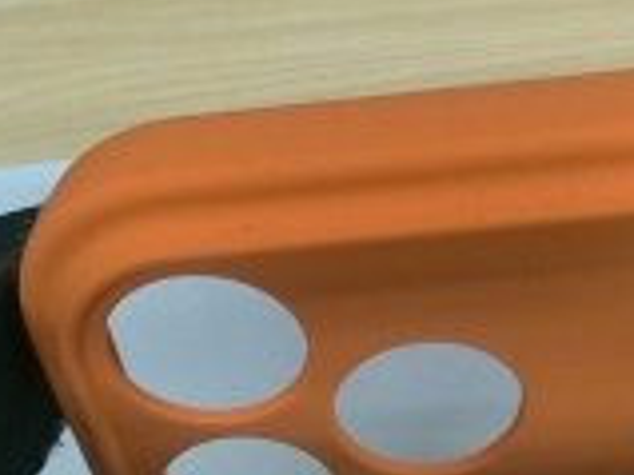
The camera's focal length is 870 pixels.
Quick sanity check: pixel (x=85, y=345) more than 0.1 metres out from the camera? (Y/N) N
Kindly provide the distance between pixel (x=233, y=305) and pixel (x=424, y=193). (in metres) 0.162
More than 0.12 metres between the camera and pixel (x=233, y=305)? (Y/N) Y
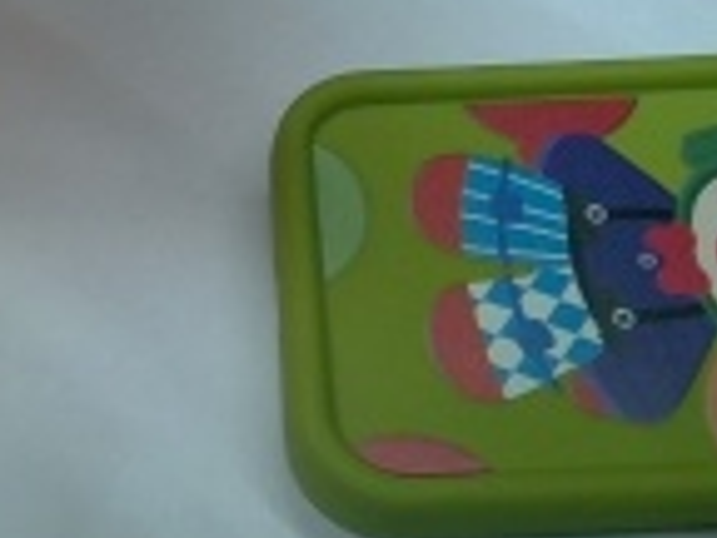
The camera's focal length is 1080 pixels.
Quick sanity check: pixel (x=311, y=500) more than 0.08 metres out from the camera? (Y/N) Y
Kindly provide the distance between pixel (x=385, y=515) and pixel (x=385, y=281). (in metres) 0.034
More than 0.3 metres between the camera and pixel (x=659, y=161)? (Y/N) N
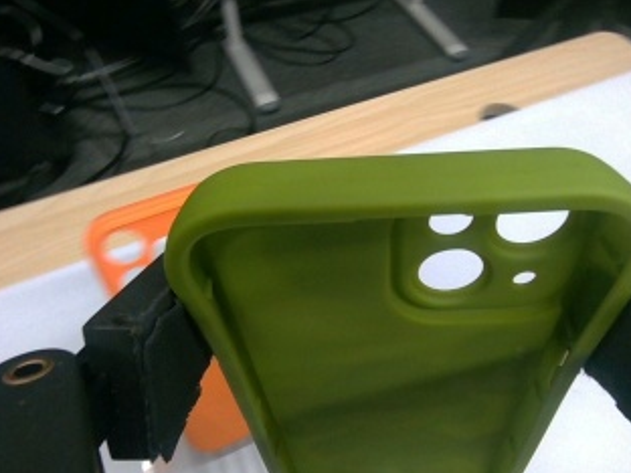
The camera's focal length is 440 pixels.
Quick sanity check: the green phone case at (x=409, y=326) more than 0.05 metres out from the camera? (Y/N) Y
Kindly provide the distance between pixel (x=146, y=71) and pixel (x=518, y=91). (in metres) 1.377
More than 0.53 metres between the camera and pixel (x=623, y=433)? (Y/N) N
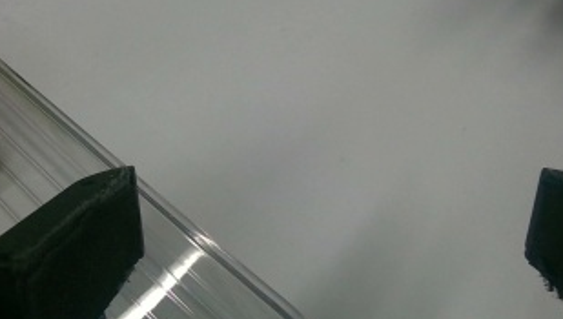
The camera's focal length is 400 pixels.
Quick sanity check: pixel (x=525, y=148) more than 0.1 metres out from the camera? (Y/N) Y
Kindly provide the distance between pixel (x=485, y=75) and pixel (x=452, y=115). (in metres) 0.045
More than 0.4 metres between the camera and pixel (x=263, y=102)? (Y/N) N
